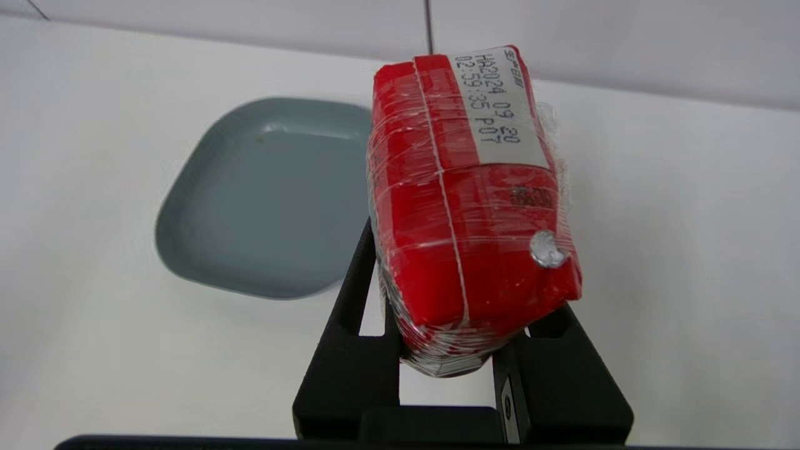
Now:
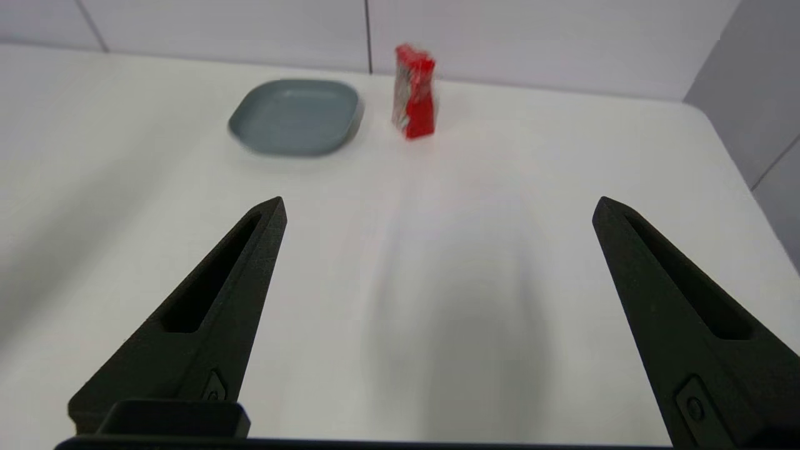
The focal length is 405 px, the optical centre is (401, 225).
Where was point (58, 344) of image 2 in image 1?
out of view
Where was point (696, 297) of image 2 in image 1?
on the gripper
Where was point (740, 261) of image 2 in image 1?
out of view
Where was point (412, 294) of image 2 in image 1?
out of view
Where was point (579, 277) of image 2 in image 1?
out of view
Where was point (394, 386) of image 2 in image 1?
out of view
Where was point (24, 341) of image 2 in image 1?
out of view
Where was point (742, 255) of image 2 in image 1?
out of view
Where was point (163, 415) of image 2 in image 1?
on the gripper
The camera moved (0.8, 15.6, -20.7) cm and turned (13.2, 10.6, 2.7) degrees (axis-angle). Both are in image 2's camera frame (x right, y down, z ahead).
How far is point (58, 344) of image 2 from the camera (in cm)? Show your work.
In image 1: out of view, so can't triangulate
Depth ≈ 27.8 cm
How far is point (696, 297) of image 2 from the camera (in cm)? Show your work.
In image 1: it moves with the camera, so can't triangulate
Depth ≈ 8.9 cm
